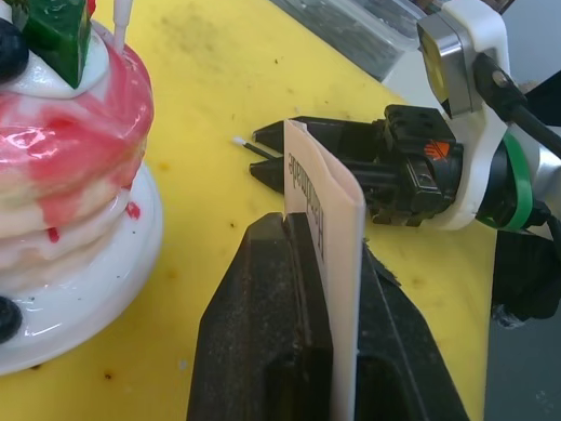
> What is the depth value of point column 323, row 69? Measure in mm.
roughly 361 millimeters
> How far away does point column 245, row 129 sit from the point where this was shot? Measure in mm.
roughly 253 millimeters
> Point column 226, row 227 — depth? Measure in mm.
roughly 197 millimeters
> depth from camera for point column 282, row 20
Measure in mm.
roughly 390 millimeters
> Estimate the distance from the camera to point column 35, row 287. Measure in mm.
roughly 127 millimeters
